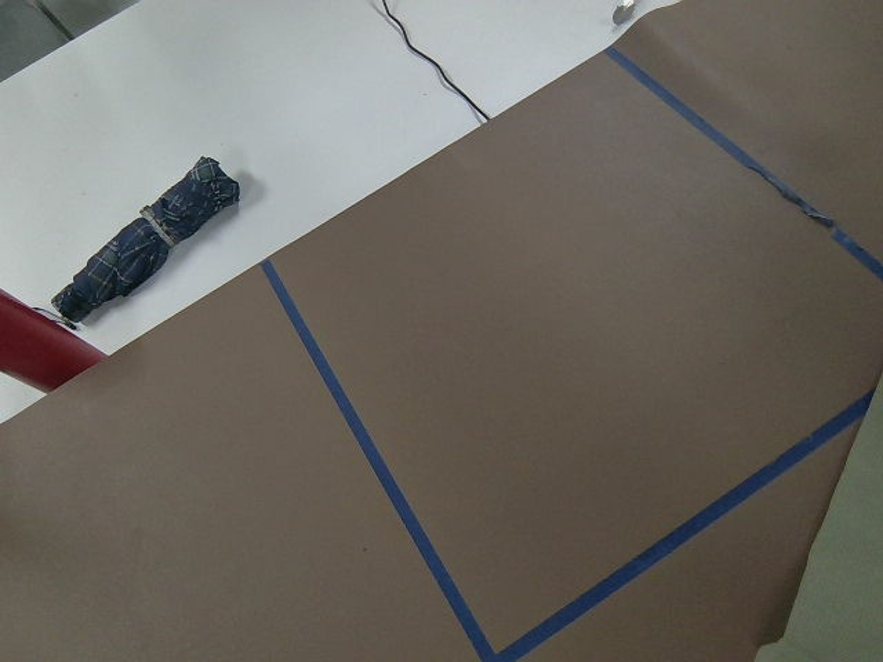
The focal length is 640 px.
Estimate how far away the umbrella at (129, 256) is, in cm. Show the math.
Actual size ≈ 24.5 cm
Edge pixels: (64, 315), (224, 174)
Apparent size = √((224 - 64)² + (315 - 174)²) = 213 px
Distance from the camera = focal length × actual size / apparent size = 640 × 24.5 / 213 = 73.6 cm
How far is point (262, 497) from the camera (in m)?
0.508
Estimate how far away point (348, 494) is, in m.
0.496
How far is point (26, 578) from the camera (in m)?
0.516
